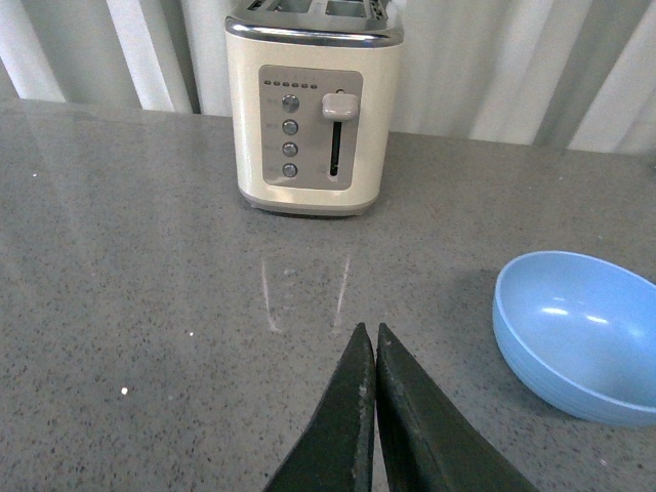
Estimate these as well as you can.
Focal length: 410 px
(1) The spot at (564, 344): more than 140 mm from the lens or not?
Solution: yes
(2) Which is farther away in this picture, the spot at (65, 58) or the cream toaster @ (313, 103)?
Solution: the spot at (65, 58)
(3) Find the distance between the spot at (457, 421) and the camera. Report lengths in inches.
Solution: 2.7 in
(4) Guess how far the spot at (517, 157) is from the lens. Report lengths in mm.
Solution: 629 mm
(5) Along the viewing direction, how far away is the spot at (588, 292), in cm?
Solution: 32.6 cm
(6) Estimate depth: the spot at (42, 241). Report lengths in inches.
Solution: 16.0 in
